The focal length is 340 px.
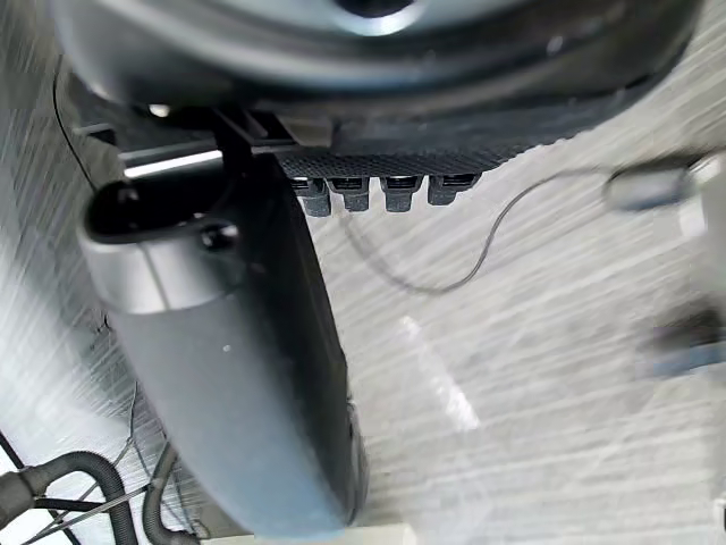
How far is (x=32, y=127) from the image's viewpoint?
1.064 metres

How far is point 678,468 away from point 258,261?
83.1 centimetres

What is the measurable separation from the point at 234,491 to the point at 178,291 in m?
0.046

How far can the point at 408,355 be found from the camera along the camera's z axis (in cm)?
75.4

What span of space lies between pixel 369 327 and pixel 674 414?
1.831 feet

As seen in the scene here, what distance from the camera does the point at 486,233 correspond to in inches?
23.77

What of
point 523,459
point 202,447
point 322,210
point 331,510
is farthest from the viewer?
point 523,459

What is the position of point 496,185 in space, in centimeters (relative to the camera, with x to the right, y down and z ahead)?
(21.2, -15.5, 57.4)

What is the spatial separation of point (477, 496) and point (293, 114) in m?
0.946

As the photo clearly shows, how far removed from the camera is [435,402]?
0.763 metres

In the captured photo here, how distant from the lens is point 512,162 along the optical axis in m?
0.551

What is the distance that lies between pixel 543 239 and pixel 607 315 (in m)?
0.160

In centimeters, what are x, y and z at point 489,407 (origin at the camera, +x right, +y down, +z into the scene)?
(24.7, 26.4, 70.8)

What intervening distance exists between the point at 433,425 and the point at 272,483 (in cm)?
79.0

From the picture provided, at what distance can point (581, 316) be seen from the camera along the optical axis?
579 mm

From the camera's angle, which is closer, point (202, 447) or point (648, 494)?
point (202, 447)

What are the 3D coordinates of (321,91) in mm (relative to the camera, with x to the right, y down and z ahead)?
(-6, -24, 44)

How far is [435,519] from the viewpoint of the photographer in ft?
2.868

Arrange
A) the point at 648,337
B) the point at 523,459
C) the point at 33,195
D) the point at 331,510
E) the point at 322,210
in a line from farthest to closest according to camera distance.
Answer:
the point at 33,195
the point at 523,459
the point at 648,337
the point at 322,210
the point at 331,510

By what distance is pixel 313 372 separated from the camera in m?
0.065

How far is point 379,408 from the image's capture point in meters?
0.838

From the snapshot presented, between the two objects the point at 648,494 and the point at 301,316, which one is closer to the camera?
the point at 301,316
